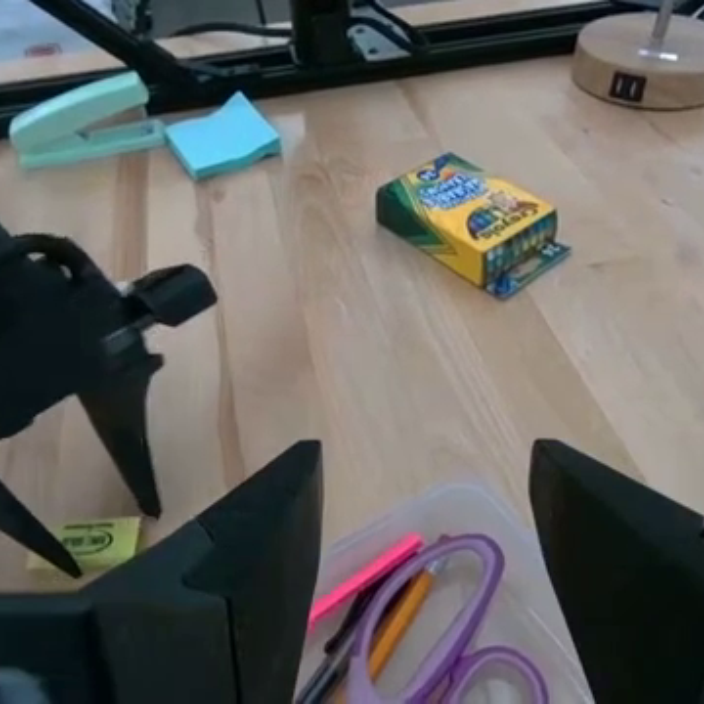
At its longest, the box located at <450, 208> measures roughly 0.12 m.
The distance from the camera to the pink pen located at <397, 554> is 0.26 m.
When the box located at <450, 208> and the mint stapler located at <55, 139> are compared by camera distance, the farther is the mint stapler.
